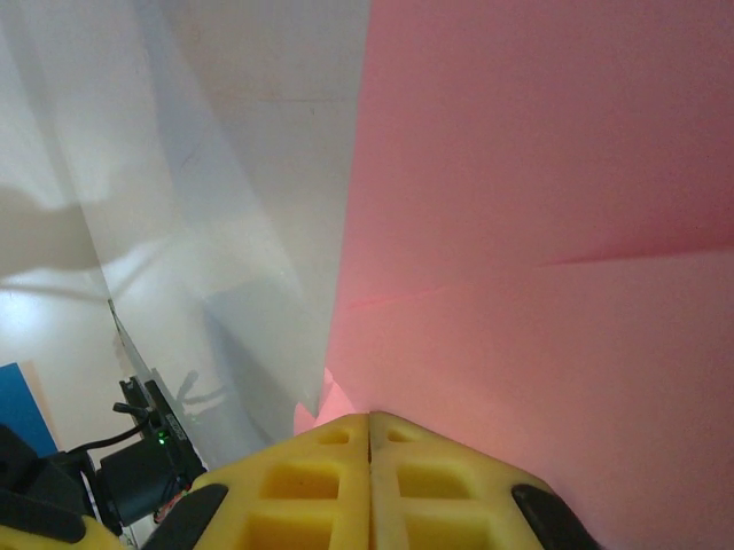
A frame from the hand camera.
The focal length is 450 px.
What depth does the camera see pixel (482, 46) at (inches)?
2.0 in

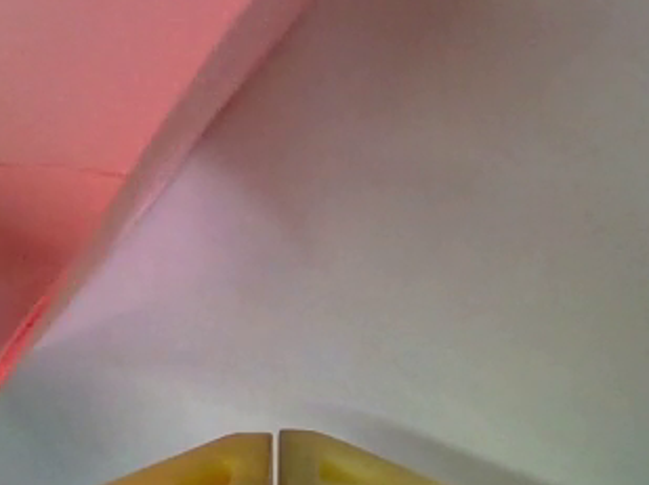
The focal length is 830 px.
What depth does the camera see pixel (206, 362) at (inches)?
5.0 in

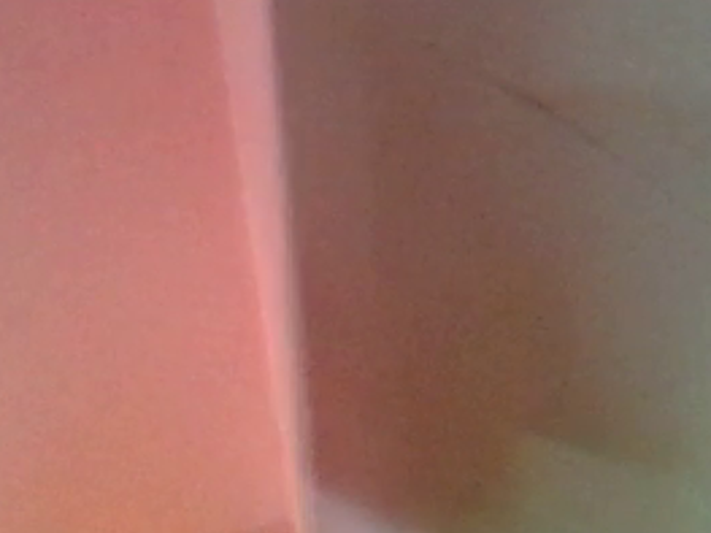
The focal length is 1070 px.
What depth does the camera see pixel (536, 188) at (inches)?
2.7 in

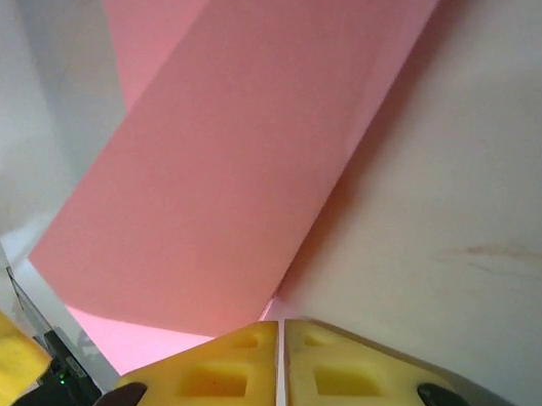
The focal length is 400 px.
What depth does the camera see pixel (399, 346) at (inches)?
3.0 in

